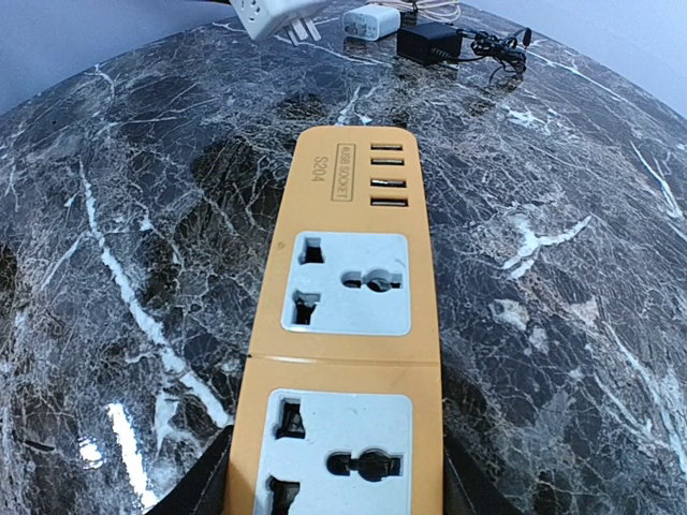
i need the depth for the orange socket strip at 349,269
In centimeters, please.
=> 10.4 cm
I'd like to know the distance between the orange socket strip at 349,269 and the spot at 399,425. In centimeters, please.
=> 4.5 cm
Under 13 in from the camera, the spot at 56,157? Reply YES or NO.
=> YES
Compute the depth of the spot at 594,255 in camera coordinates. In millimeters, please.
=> 142 mm
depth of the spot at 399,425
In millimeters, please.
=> 77 mm
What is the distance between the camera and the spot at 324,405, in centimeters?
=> 8.1 cm
